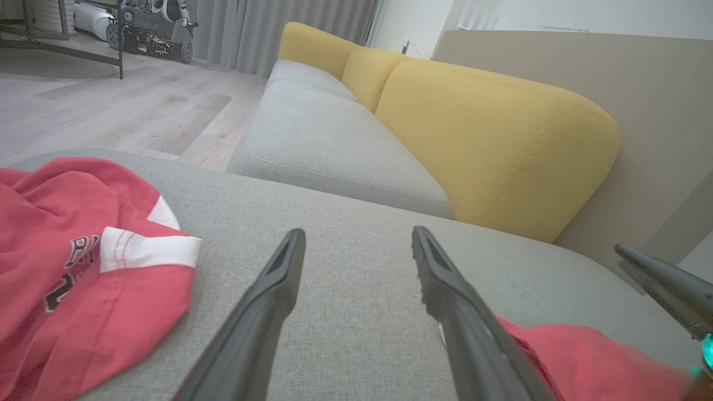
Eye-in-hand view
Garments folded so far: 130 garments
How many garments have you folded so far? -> 130 garments
Is pixel (173, 24) at less than 5.5 m from the camera? -> yes
I'd like to know how much farther pixel (254, 65) is than pixel (290, 38) from where the camera is. -> Roughly 0.71 m.
Depth of pixel (457, 113) from the viewer? -> 0.85 m from the camera.
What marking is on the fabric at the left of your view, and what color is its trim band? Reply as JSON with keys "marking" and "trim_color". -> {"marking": "dark lettering with a light outline", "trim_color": "white"}
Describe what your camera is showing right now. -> My gripper is held over a grey sofa with yellow back cushions, with red fabric lying on the seat to the left and more red fabric at the lower right.
As seen in the photo, which lies farther from the camera: the yellow backrest near (490, 133) or the folded garment near (585, 357)? -> The yellow backrest, I'd say.
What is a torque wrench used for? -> It tightens bolts or nuts to a specific torque.
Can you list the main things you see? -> Sofa, red fabric items, gripper fingers, curtain, wood-look floor
